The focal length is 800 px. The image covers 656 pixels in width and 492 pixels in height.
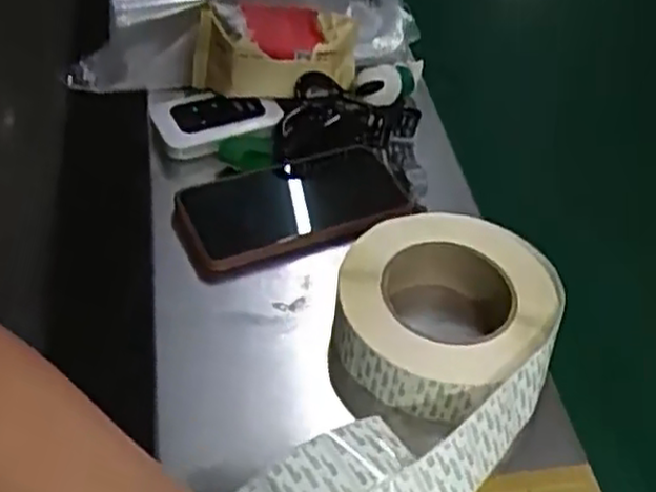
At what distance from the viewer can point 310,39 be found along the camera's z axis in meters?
0.61

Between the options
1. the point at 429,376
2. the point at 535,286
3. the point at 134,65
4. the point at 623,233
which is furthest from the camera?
the point at 623,233

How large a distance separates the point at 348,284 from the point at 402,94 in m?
0.26

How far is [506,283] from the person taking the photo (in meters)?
0.50

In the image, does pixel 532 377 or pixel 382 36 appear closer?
pixel 532 377

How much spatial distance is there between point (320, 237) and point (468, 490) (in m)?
0.20

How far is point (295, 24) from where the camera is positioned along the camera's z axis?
0.61 metres

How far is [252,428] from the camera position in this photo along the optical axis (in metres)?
0.50

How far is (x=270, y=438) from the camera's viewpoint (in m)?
0.49

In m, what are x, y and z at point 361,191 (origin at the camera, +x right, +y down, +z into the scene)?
(0.025, -0.041, 0.604)

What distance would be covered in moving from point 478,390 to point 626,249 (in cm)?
91.3

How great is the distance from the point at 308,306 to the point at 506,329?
12.6cm

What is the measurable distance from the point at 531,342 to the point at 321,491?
0.508 ft

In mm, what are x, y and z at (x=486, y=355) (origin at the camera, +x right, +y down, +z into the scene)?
(89, 62, 451)

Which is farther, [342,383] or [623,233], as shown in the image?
[623,233]

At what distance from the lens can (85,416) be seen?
0.37 m

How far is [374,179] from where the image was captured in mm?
600

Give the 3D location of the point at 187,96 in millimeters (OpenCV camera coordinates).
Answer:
(-113, -121, 638)

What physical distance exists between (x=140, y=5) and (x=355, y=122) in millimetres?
188

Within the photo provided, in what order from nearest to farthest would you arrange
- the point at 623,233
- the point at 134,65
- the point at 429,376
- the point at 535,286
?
the point at 429,376 → the point at 535,286 → the point at 134,65 → the point at 623,233

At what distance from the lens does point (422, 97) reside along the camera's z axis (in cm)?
66.5

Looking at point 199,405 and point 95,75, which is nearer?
point 199,405

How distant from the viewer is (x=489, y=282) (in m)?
0.52
